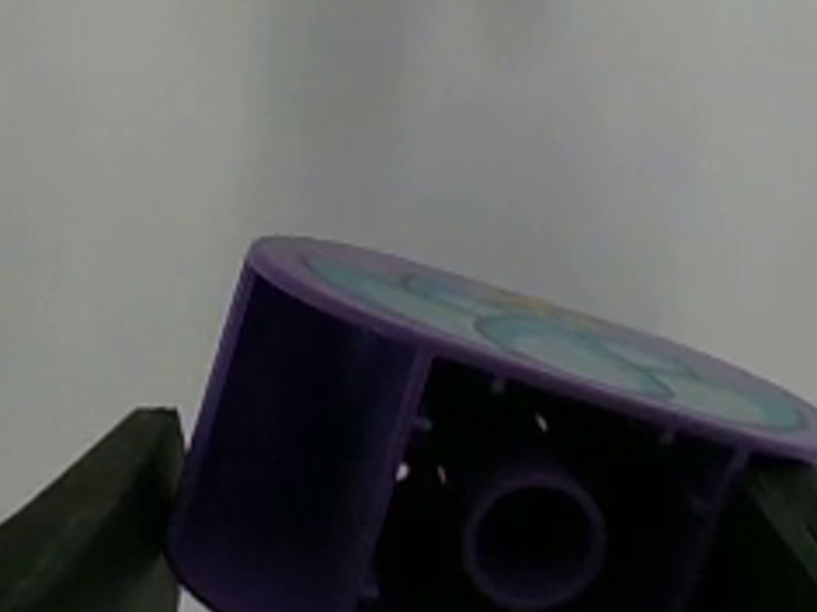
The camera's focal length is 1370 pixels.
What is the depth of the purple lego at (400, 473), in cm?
12.6
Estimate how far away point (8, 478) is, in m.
0.355
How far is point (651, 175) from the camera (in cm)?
37.2
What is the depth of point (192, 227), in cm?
36.9
